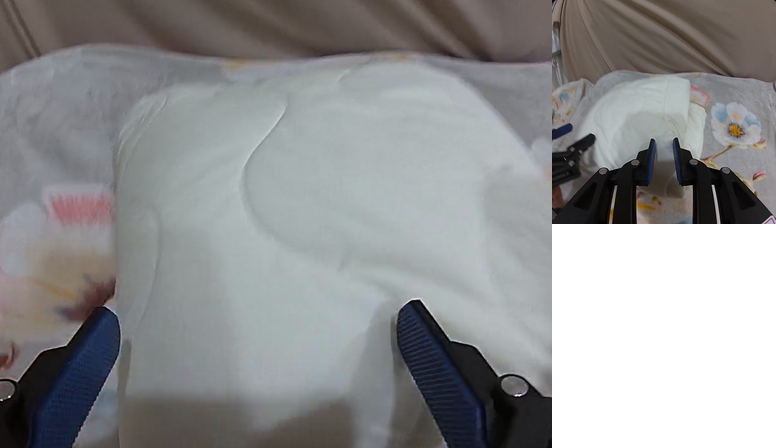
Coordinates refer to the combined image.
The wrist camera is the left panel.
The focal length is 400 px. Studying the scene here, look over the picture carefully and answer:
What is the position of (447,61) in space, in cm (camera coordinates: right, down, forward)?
(22.5, -20.4, 44.4)

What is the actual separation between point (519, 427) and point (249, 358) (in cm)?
8.1

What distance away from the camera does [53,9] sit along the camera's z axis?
1.181ft

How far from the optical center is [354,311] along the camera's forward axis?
126 millimetres

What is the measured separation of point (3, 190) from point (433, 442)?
384 millimetres

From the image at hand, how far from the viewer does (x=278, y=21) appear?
406mm

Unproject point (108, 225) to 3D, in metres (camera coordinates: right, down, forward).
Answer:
(-0.133, 0.002, 0.293)

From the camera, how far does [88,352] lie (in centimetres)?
8.8

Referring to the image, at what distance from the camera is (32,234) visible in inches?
11.14

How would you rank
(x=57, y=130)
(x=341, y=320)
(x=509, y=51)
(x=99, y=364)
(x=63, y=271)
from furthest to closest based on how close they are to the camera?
(x=509, y=51)
(x=57, y=130)
(x=63, y=271)
(x=341, y=320)
(x=99, y=364)

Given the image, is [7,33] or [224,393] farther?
[7,33]

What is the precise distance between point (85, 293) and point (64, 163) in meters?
0.146

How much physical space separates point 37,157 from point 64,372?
33.0cm

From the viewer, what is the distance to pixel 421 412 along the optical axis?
114 mm

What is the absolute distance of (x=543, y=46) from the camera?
44.6cm

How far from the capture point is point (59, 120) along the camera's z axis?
35.3 cm

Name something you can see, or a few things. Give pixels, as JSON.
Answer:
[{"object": "white quilted garment", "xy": [309, 267]}]

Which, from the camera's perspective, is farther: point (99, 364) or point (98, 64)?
point (98, 64)
